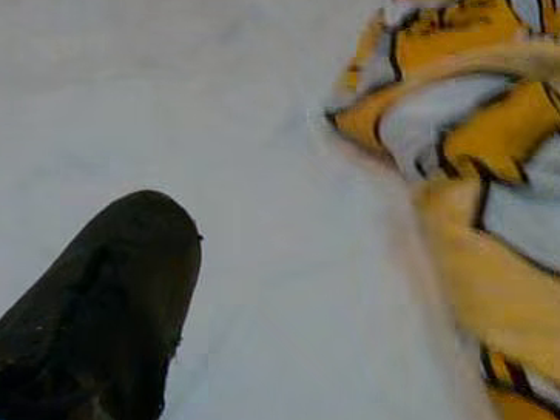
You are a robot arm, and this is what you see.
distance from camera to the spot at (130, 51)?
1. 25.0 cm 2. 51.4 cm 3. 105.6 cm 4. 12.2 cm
2.
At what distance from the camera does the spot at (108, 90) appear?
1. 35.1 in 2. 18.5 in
2.
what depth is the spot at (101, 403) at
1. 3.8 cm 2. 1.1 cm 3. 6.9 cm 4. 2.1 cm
3.
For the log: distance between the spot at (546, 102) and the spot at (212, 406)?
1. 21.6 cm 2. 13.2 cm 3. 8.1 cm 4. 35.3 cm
1.
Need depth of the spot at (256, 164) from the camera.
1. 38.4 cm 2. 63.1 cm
1.
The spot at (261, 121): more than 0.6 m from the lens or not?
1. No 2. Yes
1.
